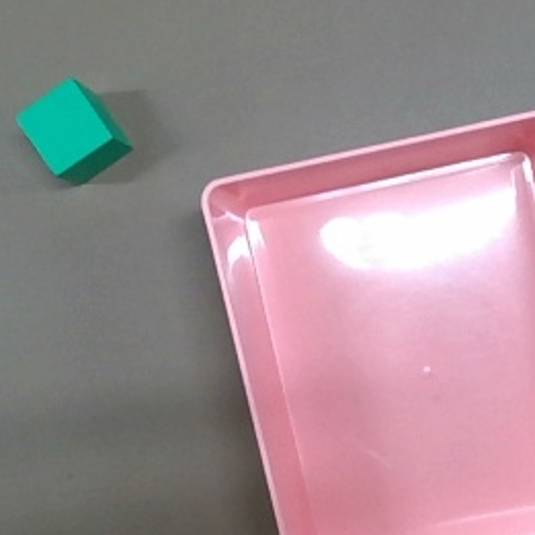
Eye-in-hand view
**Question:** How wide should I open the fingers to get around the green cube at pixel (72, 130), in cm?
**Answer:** 5.7 centimeters.

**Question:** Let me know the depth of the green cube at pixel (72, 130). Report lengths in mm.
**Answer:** 541 millimeters.

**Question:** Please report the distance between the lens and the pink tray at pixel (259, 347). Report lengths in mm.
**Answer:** 575 millimeters.

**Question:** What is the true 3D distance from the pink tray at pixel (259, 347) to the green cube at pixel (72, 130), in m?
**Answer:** 0.196 meters.

